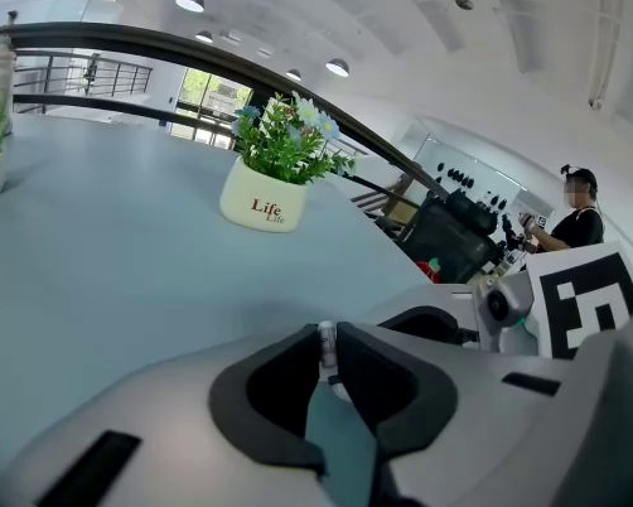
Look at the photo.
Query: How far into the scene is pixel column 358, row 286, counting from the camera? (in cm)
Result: About 26.9 centimeters.
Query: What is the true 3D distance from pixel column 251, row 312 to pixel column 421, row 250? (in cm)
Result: About 111.6 centimeters.
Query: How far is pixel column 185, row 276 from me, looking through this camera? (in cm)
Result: About 15.9 centimeters.
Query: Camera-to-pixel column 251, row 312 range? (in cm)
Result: About 16.7 centimeters.
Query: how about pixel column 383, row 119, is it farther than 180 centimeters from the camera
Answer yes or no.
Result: Yes.
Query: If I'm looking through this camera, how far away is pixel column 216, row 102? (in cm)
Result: About 379.1 centimeters.
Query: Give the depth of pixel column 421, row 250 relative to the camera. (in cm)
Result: About 104.6 centimeters.
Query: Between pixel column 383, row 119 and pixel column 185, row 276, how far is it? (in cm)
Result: About 476.3 centimeters.
